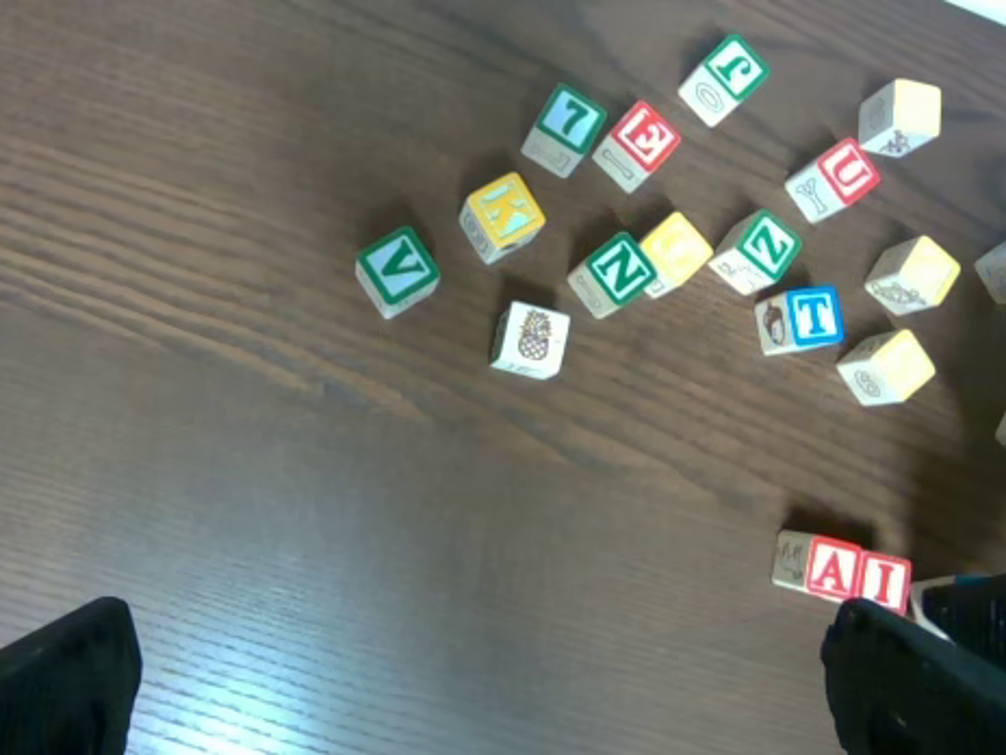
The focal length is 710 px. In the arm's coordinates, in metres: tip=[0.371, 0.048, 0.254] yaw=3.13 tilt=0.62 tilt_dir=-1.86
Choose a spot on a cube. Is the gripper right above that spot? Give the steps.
Cube: at (900, 111)
Where the gripper would land: (368, 528)
Offset right in the image ≈ 0.289 m
Offset up in the image ≈ 0.232 m
Image right, in the arm's axes = (cos(yaw), sin(yaw)) = (cos(3.13), sin(3.13)) = (-1.000, 0.012)
Image up, in the arm's axes = (-sin(yaw), cos(yaw)) = (-0.012, -1.000)
Move = offset right × image right + offset up × image up = 0.289 × (-1.000, 0.012) + 0.232 × (-0.012, -1.000) = (-0.292, -0.229) m
Goal = tip + move = (0.371, 0.048) + (-0.292, -0.229) = (0.079, -0.181) m
Length of the move = √((-0.292)² + (-0.229)²) = 0.371 m
Lined up (within 0.02 m)? 0.371 ≥ 0.02, so no
